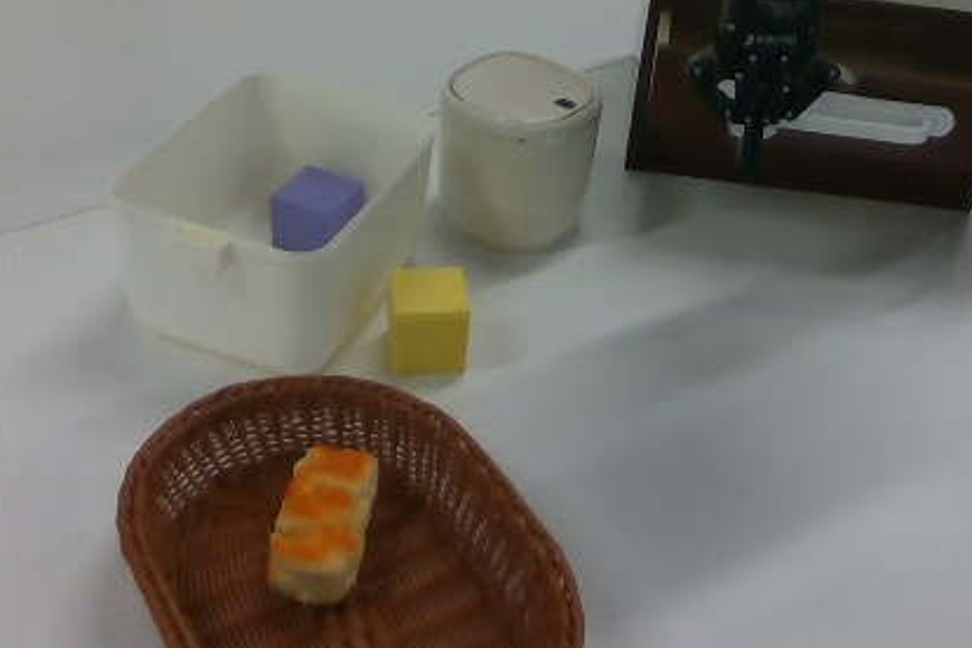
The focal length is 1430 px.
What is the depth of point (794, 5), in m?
1.078
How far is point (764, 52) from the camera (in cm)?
112.4
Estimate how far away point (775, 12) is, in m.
1.080
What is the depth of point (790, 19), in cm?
108.3
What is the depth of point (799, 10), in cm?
108.1
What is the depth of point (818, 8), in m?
1.095
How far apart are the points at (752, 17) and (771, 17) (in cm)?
1.4
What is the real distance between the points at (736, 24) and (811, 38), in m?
0.066
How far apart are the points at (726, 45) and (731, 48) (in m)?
0.004
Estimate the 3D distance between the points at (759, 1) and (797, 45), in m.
0.064
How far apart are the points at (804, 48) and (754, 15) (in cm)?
6.3
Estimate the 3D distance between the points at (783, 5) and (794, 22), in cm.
1.7
